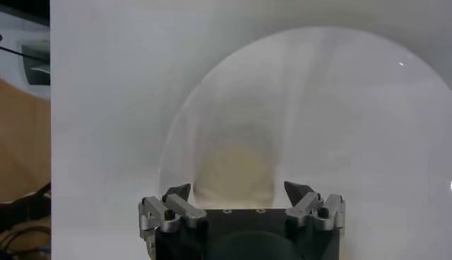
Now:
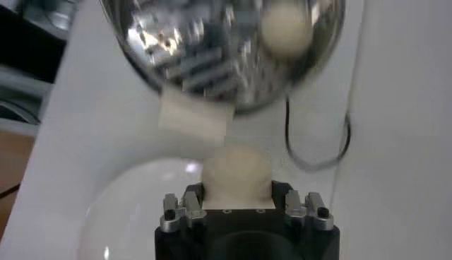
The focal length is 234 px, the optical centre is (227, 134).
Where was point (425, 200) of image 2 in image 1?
out of view
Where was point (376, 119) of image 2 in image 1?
out of view
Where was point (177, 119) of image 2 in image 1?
out of view
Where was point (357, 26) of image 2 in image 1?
out of view
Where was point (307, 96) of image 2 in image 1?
out of view
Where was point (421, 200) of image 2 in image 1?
out of view
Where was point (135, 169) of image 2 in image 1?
[230, 69]
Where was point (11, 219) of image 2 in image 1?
[55, 186]
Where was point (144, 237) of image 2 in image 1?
[263, 190]
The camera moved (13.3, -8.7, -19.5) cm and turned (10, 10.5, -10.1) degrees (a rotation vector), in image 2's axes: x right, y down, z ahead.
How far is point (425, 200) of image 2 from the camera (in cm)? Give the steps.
In image 1: out of view, so can't triangulate
Estimated depth ≈ 53.9 cm
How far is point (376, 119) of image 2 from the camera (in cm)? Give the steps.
In image 1: out of view, so can't triangulate
Estimated depth ≈ 53.3 cm
